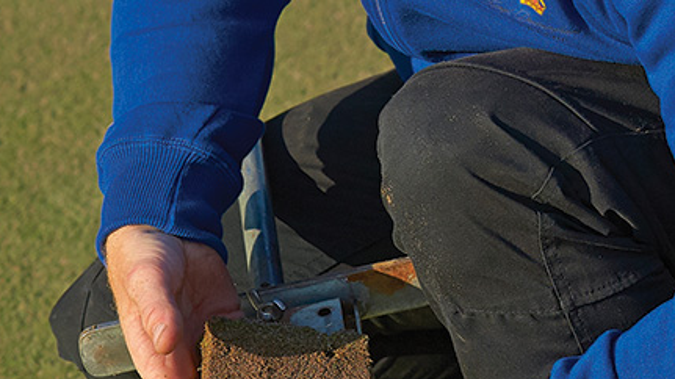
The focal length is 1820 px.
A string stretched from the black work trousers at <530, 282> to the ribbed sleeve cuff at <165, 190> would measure one foot.
